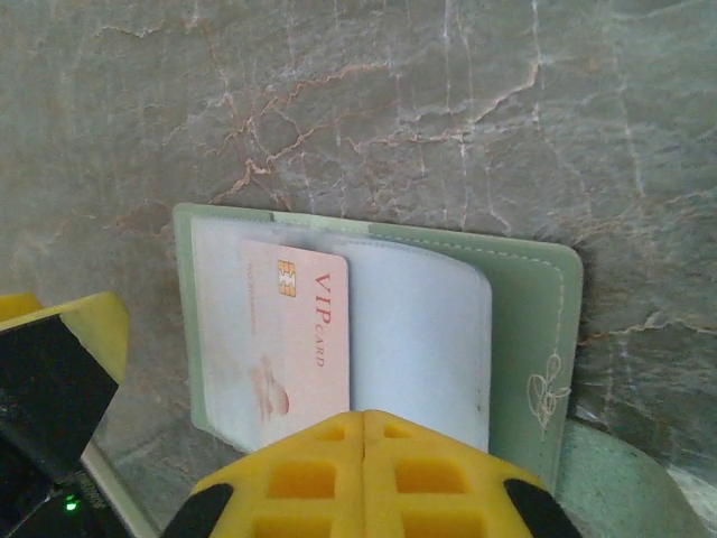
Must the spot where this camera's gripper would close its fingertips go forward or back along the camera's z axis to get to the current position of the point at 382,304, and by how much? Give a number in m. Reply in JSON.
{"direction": "forward", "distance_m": 0.026}

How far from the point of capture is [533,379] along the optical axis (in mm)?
103

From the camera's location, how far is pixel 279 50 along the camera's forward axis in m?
0.146

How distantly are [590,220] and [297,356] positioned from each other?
96 mm

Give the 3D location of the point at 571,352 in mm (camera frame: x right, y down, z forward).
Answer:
(47, 20, 98)

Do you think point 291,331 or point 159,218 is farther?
point 159,218

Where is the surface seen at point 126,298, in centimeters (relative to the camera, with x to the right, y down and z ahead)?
(-13.9, 2.0, 25.6)

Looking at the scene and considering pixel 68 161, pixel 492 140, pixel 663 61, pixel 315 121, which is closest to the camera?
pixel 663 61

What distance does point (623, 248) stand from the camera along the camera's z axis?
0.090 m

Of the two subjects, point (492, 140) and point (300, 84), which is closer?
point (492, 140)

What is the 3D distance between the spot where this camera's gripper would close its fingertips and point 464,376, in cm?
2.9

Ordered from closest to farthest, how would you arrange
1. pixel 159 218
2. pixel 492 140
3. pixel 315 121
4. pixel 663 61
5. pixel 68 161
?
pixel 663 61
pixel 492 140
pixel 315 121
pixel 159 218
pixel 68 161

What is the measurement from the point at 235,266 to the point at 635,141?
12.7 centimetres

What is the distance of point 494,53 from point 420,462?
89 millimetres

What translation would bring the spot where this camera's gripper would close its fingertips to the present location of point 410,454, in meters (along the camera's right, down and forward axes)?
(0.007, -0.004, -0.022)

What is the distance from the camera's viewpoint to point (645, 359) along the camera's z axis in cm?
9.1

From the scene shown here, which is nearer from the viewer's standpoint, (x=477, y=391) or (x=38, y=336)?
(x=477, y=391)

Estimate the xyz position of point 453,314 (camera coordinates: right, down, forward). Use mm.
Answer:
(22, 12, 106)

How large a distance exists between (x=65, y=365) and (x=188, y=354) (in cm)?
5.3

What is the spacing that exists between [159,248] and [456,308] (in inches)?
6.71

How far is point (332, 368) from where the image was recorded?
135 mm

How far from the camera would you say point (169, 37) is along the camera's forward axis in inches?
7.34

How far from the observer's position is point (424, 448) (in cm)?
7.3

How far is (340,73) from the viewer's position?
13.1 centimetres

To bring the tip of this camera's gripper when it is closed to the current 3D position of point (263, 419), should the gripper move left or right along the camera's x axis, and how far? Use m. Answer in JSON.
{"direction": "left", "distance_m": 0.039}

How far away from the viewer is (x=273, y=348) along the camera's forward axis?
0.502 feet

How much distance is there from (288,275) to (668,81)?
107 mm
